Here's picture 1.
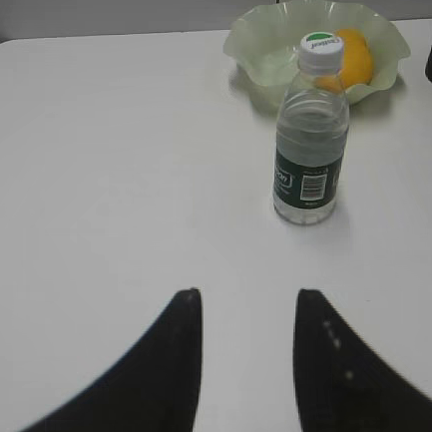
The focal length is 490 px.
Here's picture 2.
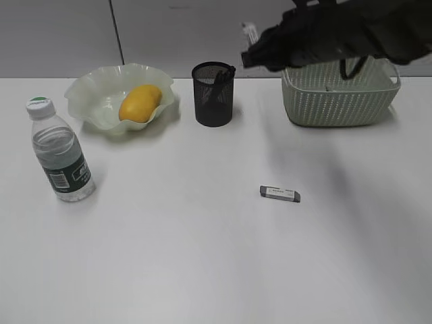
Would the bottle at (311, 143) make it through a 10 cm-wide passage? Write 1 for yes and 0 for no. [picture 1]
1
